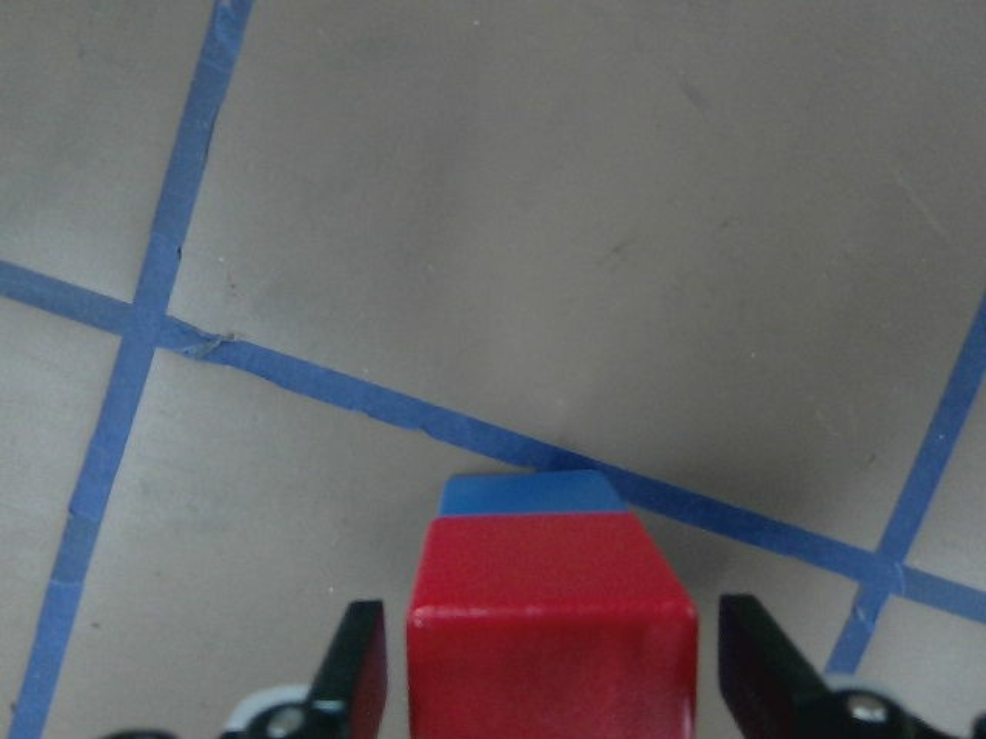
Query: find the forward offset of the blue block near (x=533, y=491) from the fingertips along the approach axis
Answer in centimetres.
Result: 3.9
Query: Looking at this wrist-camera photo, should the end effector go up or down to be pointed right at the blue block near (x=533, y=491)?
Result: up
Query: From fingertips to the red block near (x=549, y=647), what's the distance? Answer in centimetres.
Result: 3.6
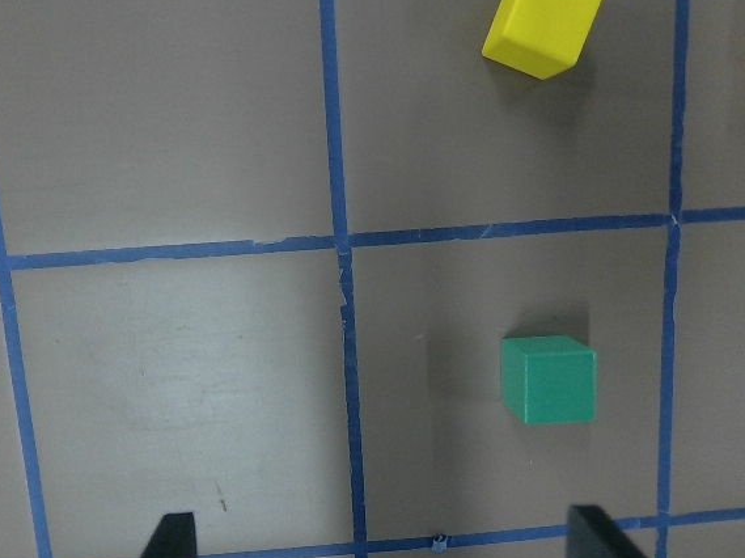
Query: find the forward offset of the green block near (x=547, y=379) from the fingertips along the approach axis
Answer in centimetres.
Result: 24.4
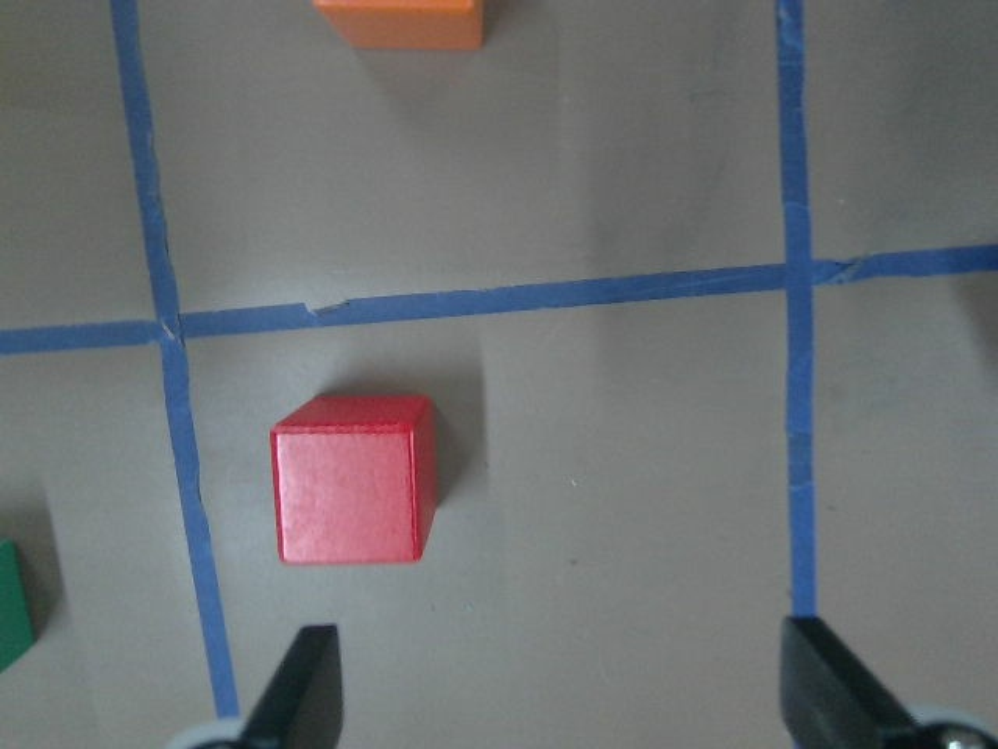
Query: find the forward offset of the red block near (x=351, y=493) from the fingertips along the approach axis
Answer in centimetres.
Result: 8.1
